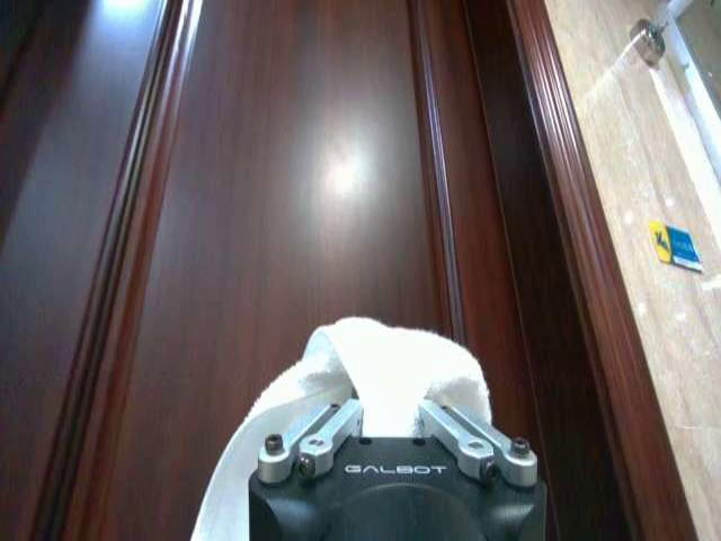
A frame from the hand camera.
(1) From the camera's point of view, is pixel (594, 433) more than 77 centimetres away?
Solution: no
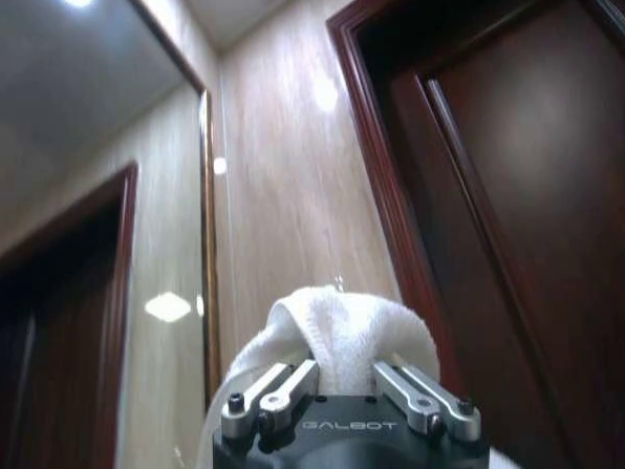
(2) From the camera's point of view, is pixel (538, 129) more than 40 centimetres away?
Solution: yes
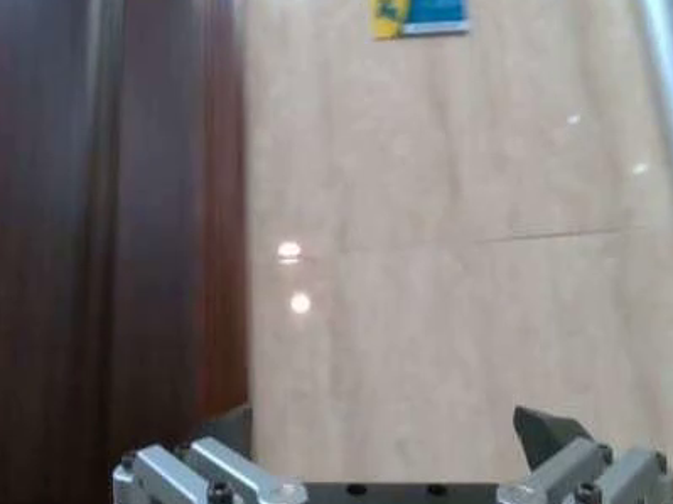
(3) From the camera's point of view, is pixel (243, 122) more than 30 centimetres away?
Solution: yes
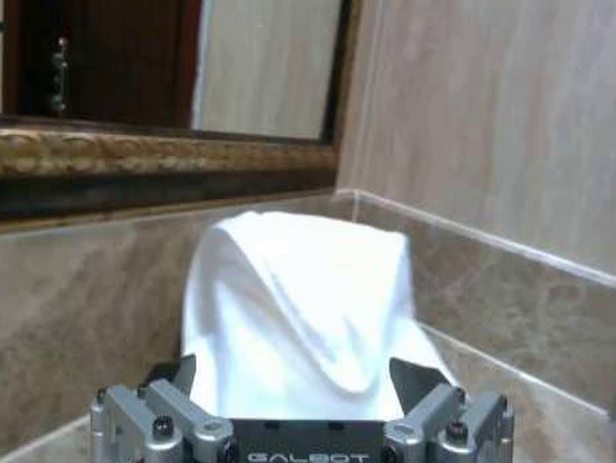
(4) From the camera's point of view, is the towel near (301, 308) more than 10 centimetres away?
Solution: yes
